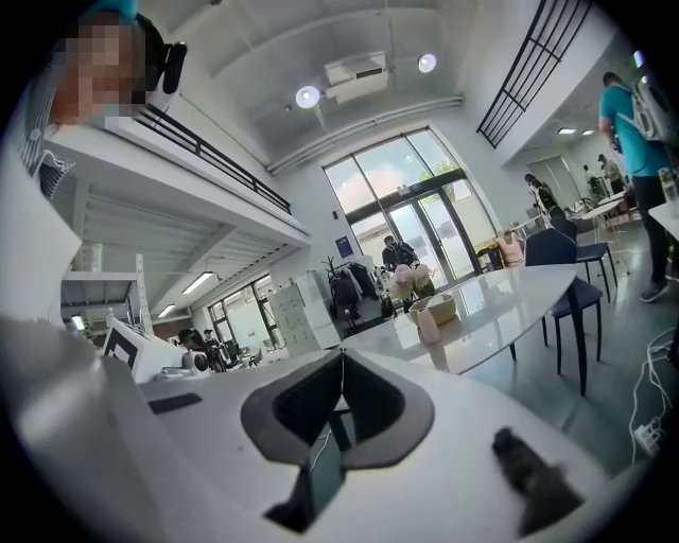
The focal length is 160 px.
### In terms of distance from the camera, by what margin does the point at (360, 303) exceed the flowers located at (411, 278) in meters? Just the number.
3.02

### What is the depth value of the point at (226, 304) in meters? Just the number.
4.96

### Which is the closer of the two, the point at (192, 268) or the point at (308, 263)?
point at (192, 268)

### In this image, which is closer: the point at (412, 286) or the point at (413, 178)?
point at (412, 286)

